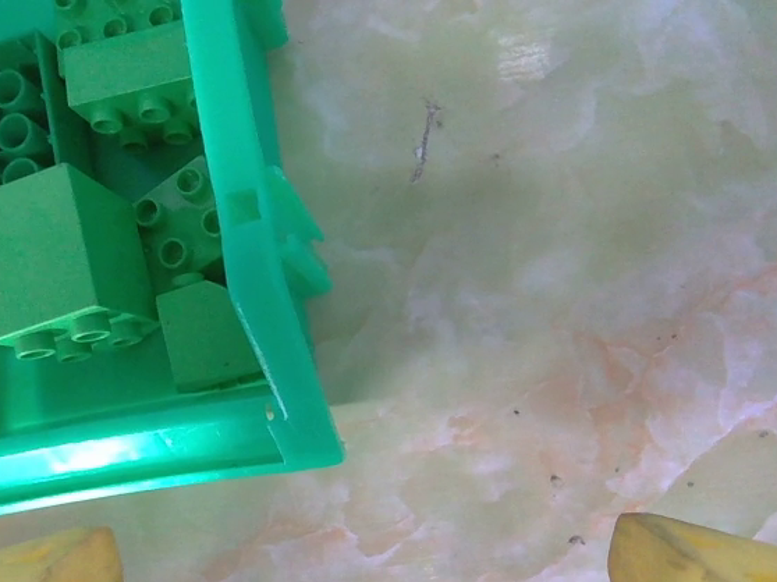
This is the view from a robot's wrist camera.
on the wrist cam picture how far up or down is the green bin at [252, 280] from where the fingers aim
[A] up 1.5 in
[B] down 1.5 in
[A] up 1.5 in
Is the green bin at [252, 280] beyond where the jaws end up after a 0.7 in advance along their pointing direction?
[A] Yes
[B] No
[A] Yes
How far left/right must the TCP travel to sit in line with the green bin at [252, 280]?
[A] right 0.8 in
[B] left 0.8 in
[B] left 0.8 in
